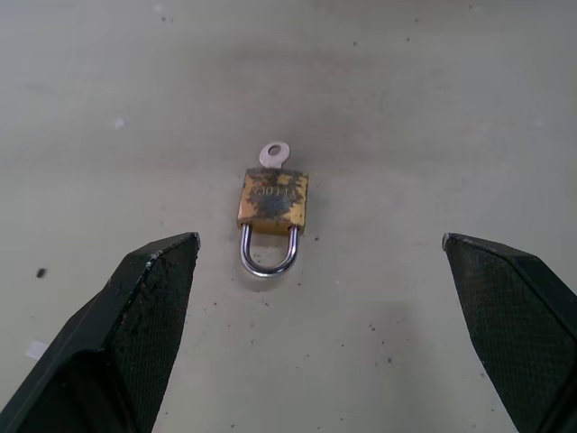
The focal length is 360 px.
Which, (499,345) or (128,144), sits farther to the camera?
(128,144)

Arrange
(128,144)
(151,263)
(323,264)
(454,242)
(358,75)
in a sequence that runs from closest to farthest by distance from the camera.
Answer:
(151,263) → (454,242) → (323,264) → (128,144) → (358,75)

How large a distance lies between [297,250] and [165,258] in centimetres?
5.2

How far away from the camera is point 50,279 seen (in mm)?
112

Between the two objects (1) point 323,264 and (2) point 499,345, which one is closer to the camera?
(2) point 499,345

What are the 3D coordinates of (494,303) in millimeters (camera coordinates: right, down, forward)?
(45, 19, 77)

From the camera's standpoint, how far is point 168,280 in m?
0.08

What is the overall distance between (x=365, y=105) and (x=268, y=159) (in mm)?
54

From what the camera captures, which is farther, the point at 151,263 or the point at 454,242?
the point at 454,242

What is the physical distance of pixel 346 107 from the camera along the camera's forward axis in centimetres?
15.8

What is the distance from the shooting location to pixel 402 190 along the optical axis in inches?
5.35

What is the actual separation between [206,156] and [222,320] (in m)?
0.07

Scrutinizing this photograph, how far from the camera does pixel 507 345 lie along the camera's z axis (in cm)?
7.3

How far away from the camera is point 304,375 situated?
0.10m

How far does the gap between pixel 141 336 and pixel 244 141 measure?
9.6cm

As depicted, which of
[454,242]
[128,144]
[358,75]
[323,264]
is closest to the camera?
[454,242]

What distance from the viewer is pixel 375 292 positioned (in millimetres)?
115

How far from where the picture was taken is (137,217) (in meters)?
0.12

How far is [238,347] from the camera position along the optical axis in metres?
0.10

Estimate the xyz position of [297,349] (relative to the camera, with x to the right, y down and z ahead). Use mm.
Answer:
(3, 39, 105)

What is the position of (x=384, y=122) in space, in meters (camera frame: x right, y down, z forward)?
(0.042, -0.041, 0.154)

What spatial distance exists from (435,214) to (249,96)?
0.09 metres
